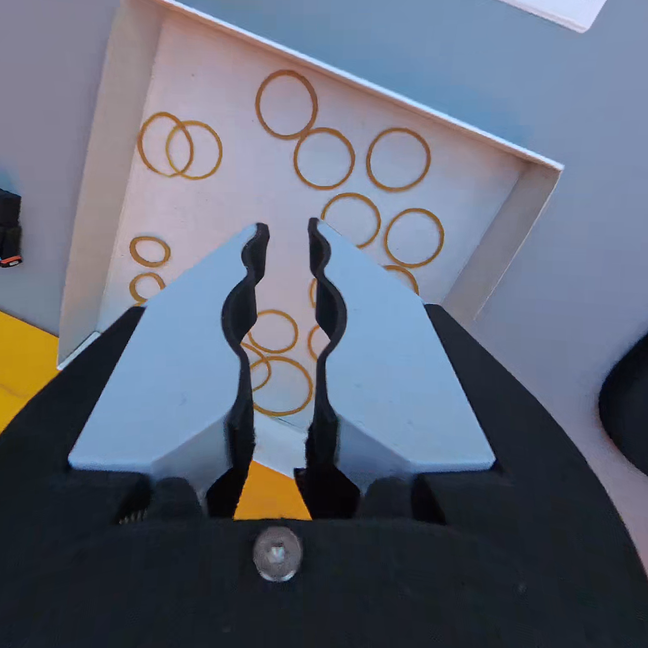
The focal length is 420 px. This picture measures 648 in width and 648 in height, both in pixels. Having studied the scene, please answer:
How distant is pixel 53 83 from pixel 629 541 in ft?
0.820

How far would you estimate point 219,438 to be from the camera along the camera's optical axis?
0.236 feet

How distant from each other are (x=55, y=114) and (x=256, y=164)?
10.5 centimetres

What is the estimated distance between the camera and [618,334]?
206 mm

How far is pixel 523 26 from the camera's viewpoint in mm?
149

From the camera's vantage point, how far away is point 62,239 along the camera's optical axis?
217 mm

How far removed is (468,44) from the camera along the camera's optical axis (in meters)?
0.154

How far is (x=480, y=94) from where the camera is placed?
16.2 centimetres

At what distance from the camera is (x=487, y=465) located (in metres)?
0.070

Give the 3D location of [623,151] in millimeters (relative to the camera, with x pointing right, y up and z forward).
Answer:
(118, 71, 168)

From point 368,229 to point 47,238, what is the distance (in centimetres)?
17.7

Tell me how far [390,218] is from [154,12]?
0.439 feet

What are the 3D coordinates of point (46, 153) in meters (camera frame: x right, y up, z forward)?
(-0.144, 0.089, 0.193)

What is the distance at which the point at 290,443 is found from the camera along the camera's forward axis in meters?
0.246

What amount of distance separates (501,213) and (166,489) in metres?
0.172

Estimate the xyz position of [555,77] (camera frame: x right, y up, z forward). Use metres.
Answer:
(0.089, 0.097, 0.157)

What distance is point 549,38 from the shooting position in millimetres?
151
